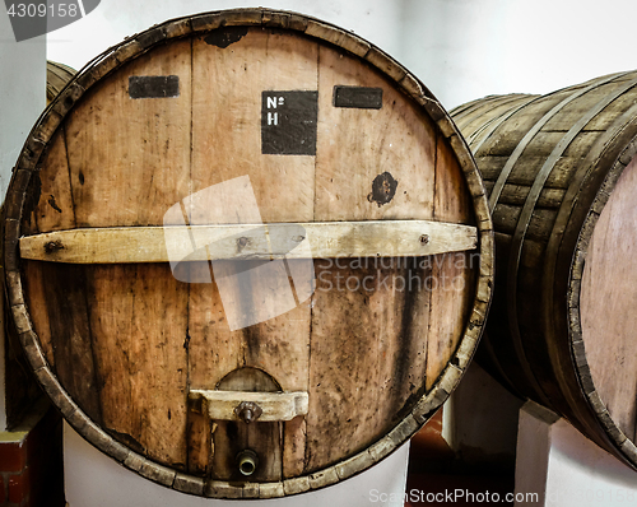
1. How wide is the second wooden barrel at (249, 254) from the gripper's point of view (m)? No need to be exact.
1.4
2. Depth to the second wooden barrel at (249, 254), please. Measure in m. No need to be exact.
1.7
